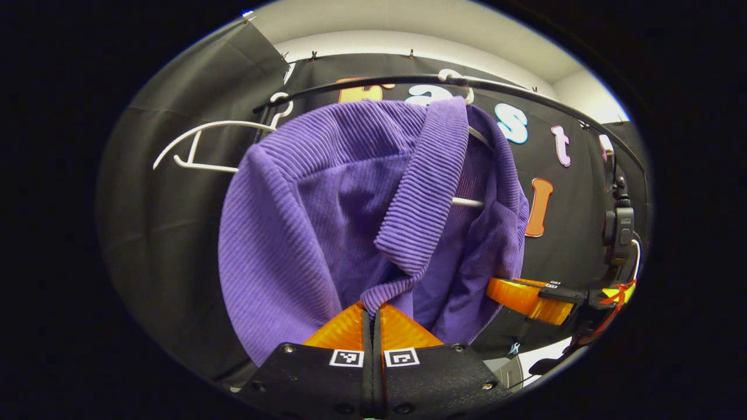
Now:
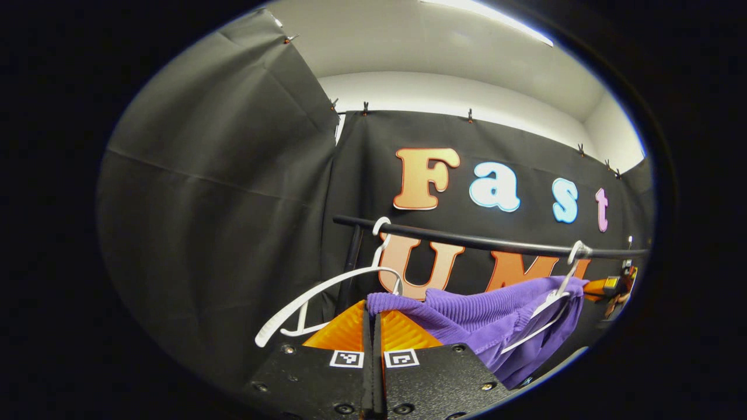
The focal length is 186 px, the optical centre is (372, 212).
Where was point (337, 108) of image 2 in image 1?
[287, 59]
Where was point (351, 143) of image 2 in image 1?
[297, 82]
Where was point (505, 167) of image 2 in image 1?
[441, 88]
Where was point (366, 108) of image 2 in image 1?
[314, 56]
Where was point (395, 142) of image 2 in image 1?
[336, 76]
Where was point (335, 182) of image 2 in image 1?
hidden
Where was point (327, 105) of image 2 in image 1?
[277, 57]
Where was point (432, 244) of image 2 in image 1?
hidden
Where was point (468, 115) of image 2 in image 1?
[409, 54]
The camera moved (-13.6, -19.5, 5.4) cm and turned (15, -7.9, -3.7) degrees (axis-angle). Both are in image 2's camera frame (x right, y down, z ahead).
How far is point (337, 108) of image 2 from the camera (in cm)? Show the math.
Match in image 1: (287, 59)
Lens distortion: too large to triangulate
Depth by eye: about 93.6 cm
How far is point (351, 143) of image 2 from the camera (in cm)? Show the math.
Match in image 1: (297, 82)
Lens distortion: too large to triangulate
Depth by eye: about 86.2 cm
